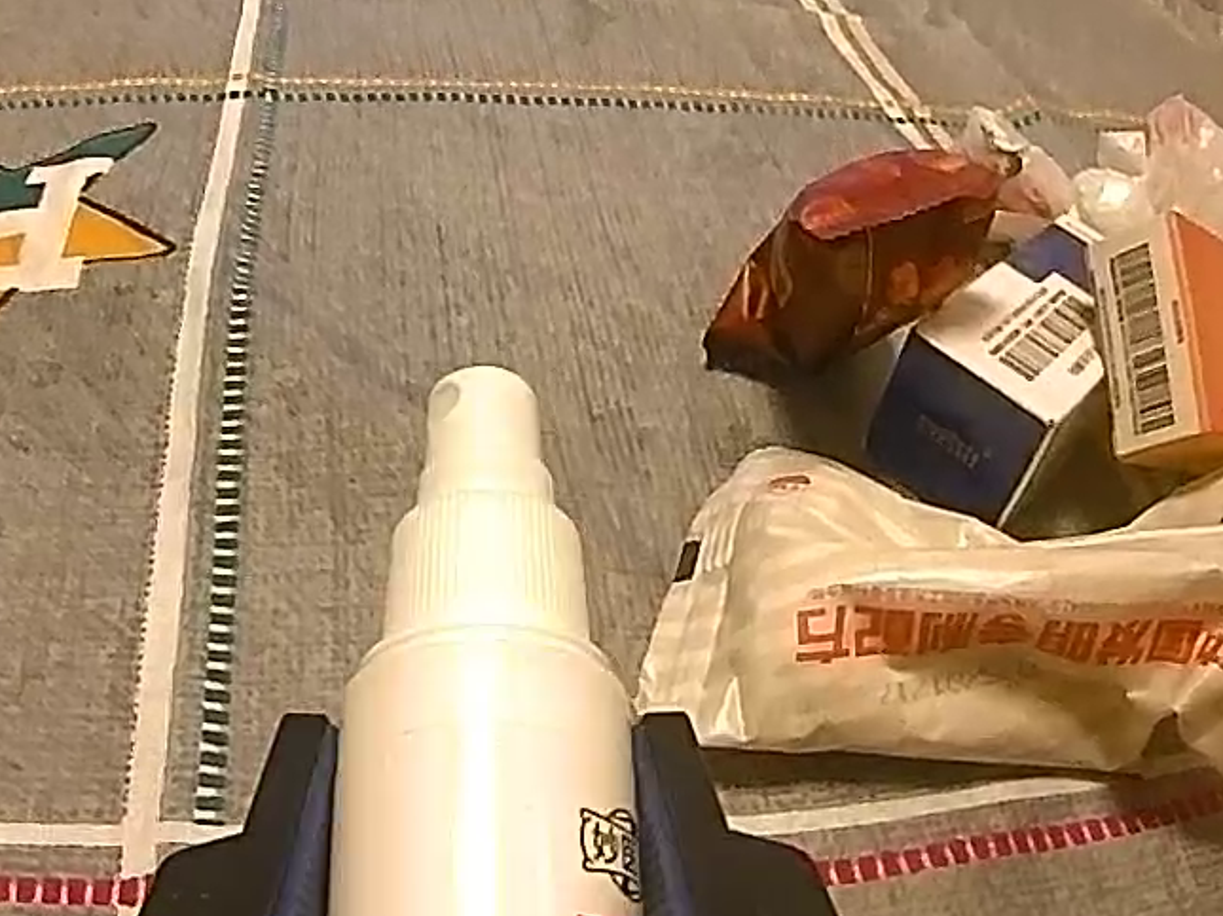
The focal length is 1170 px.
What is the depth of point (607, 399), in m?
0.24
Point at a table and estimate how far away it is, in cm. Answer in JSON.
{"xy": [497, 78], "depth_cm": 34.8}
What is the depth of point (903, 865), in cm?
17.0
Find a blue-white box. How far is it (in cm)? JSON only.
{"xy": [1000, 382], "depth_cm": 20.6}
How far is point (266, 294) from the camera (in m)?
0.26
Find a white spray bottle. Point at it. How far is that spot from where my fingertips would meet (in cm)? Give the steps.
Where the fingertips would meet: pixel (485, 748), depth ≈ 13.1 cm
White spray bottle: pixel (488, 704), depth ≈ 10.6 cm
Ahead = object depth - fingertip depth = 10.6 - 13.1 = -2.5 cm
Right of the fingertips ≈ 0.0 cm
Down from the fingertips ≈ -1.1 cm
Total distance = √(ahead² + right² + down²) = √((-2.5)² + 0.0² + (-1.1)²) = 2.7 cm
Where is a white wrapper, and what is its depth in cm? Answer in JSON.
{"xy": [990, 628], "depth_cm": 17.4}
